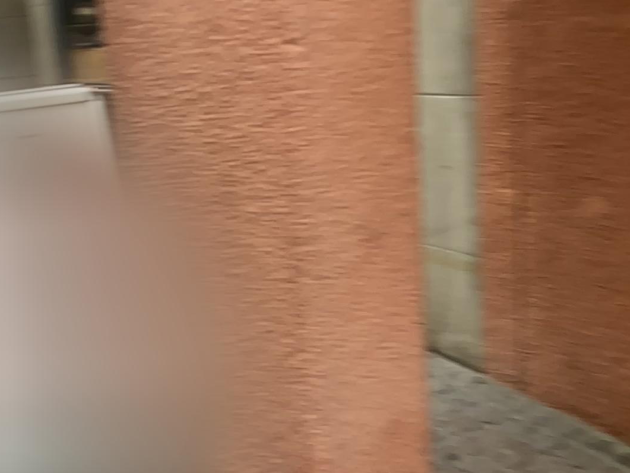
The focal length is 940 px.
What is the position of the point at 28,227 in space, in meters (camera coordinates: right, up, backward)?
(-0.63, 0.02, -2.03)

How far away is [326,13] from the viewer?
5.38 feet

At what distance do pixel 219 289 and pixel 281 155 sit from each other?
0.32 metres

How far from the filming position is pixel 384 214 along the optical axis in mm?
1822

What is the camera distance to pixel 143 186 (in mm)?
1988

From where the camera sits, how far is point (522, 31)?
2634 mm

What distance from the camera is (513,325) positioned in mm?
2886

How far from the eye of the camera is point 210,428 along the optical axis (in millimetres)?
1963

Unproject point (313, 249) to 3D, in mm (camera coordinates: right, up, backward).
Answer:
(-4, -23, -1708)

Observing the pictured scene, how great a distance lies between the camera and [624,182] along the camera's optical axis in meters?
2.51

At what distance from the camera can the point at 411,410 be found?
1950mm

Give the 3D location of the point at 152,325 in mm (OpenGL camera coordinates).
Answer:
(-364, -200, -2101)

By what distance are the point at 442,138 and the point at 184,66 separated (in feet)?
4.51

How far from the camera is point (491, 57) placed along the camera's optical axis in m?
2.74

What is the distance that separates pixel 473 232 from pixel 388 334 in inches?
44.5
